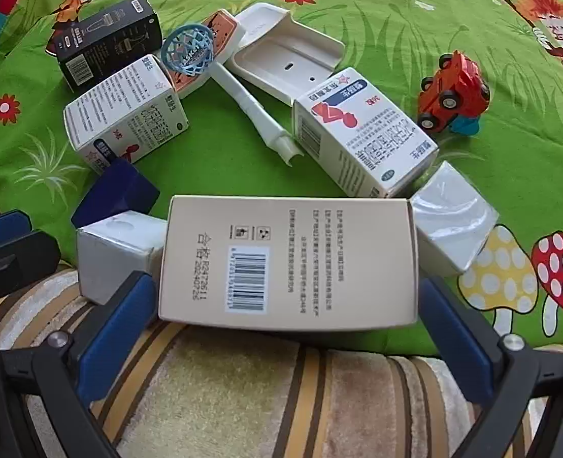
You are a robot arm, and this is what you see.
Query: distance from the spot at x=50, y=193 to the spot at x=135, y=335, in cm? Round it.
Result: 15cm
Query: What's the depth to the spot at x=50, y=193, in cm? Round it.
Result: 18cm
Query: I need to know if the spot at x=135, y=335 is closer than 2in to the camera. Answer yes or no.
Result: no
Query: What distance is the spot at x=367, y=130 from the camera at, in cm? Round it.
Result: 14cm
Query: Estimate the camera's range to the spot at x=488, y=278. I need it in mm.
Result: 154mm
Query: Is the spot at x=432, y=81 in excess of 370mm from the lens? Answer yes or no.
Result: no
